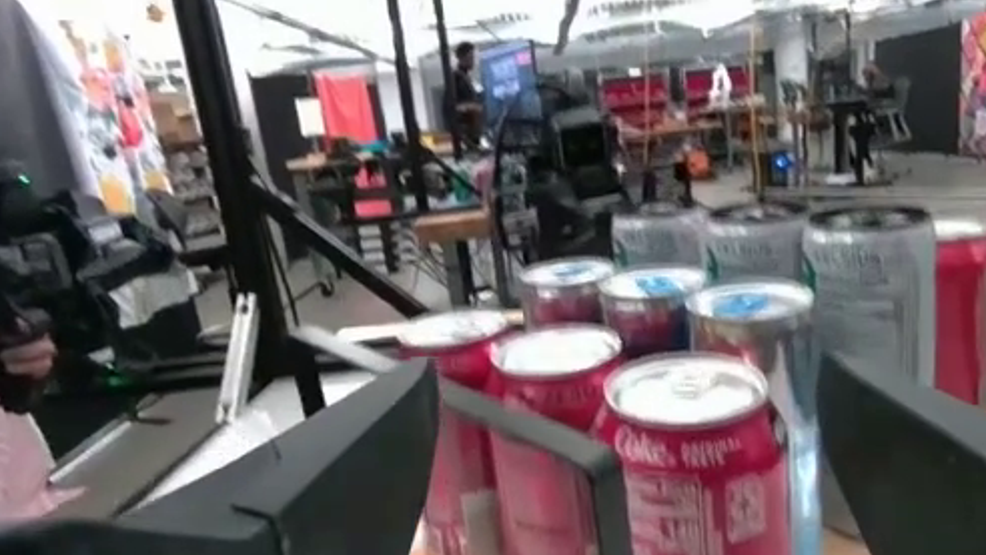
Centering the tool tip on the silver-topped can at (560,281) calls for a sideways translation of 0.6 inches left.
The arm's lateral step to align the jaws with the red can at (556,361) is 0.6 inches left.
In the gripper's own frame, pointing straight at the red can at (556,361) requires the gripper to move down.
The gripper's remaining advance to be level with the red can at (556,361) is 5.3 inches.
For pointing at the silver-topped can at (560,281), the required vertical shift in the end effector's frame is down.
